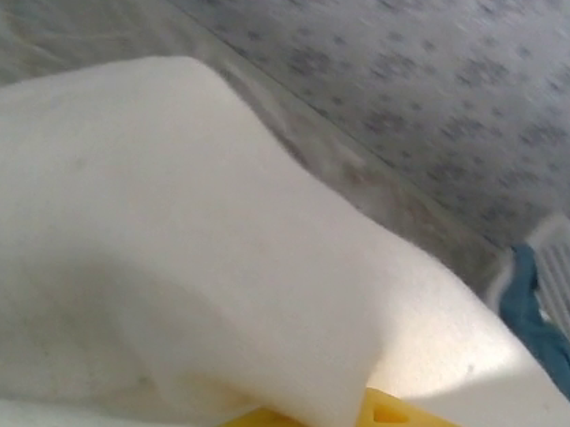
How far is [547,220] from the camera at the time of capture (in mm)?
649

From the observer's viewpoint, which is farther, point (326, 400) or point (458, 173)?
point (458, 173)

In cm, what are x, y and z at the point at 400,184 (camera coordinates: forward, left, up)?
(65.2, -14.2, 3.5)

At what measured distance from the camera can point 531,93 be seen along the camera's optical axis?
51.5 cm

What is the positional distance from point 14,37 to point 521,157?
1.687 feet

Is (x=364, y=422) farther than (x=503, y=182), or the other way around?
(x=503, y=182)

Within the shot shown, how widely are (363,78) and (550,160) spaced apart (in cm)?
24.0

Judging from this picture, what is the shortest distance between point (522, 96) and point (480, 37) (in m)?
0.088

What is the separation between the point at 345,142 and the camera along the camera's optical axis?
2.000 feet

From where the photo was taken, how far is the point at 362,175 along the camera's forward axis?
2.016 ft

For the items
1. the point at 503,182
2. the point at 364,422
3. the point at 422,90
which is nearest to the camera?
the point at 364,422

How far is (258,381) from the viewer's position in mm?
84

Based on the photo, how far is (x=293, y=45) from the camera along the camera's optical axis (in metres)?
0.539

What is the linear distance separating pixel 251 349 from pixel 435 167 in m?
0.605

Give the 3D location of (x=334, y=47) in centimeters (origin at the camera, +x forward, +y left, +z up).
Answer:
(52.8, -5.0, 16.4)

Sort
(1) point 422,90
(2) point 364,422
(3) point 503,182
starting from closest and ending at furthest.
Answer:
(2) point 364,422, (1) point 422,90, (3) point 503,182

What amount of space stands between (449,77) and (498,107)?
0.065 m

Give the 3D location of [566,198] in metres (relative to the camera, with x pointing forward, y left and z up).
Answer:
(0.646, -0.355, 0.019)

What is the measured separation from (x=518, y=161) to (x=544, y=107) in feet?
0.316

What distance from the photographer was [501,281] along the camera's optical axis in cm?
55.0

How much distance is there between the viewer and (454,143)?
1.998ft

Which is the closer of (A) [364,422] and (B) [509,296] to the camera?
(A) [364,422]

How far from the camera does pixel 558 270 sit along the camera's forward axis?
696 mm
